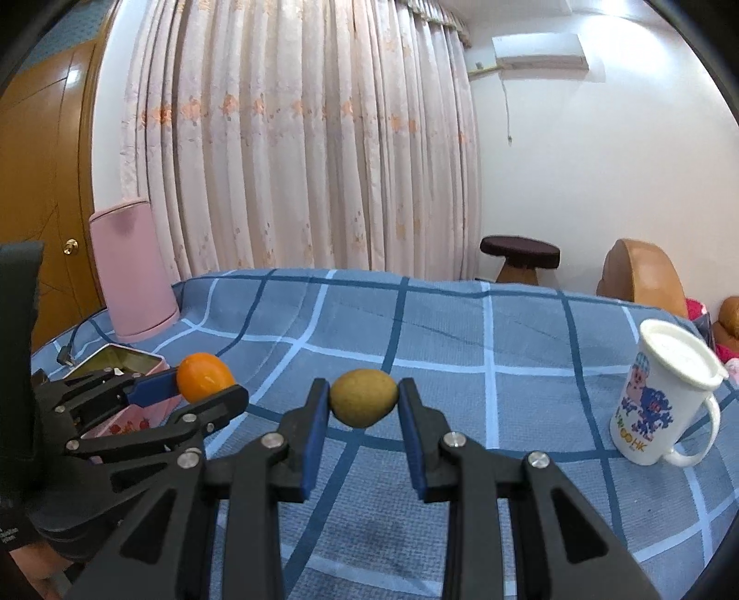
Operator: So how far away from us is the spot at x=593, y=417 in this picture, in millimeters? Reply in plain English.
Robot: It's 181 millimeters away.
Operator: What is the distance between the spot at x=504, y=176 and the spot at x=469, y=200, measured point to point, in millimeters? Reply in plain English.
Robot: 417 millimeters or so.
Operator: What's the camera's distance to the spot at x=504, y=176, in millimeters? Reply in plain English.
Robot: 1985 millimeters.
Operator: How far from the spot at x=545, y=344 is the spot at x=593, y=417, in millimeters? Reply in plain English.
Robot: Straight line: 101 millimeters.
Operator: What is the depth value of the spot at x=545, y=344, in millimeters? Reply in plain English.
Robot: Approximately 259 millimeters.
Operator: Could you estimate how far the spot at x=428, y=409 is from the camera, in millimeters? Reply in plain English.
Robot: 96 millimeters.
